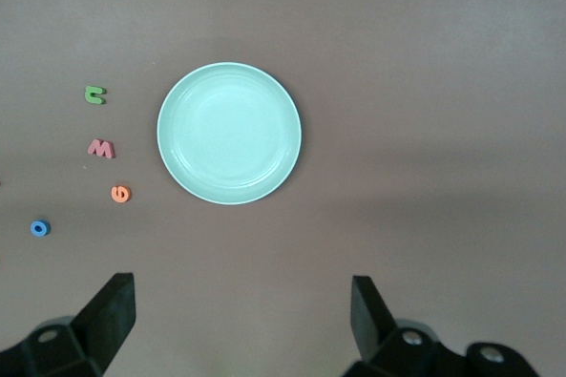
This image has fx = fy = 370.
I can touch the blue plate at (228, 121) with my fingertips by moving four centimetres to the left, six centimetres up and thirty-seven centimetres forward.
